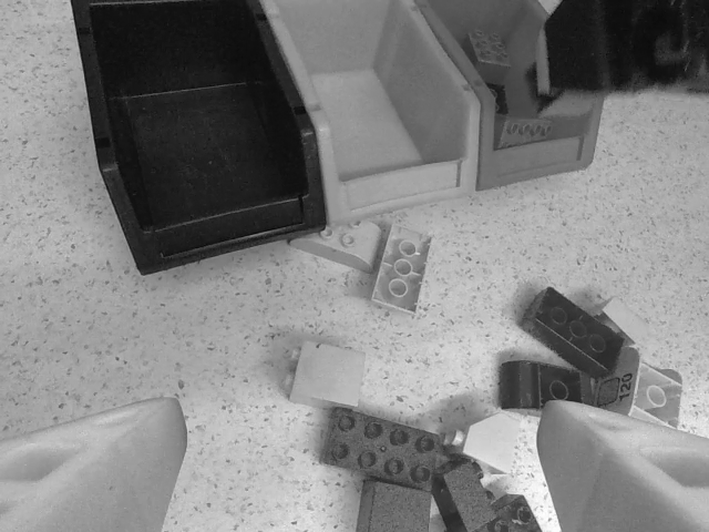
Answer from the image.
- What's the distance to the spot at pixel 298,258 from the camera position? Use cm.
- 31.1 cm
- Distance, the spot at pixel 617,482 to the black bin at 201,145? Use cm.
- 33.5 cm
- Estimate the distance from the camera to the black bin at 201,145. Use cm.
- 33.2 cm
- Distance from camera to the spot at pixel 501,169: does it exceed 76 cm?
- No
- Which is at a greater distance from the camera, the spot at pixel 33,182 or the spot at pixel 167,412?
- The spot at pixel 33,182
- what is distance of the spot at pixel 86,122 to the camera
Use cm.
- 32.8 cm
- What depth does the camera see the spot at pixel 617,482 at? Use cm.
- 6.6 cm
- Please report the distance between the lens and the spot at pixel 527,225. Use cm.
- 36.3 cm
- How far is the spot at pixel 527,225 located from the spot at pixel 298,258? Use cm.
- 19.6 cm
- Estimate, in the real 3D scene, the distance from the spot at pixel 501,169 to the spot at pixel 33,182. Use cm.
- 34.0 cm
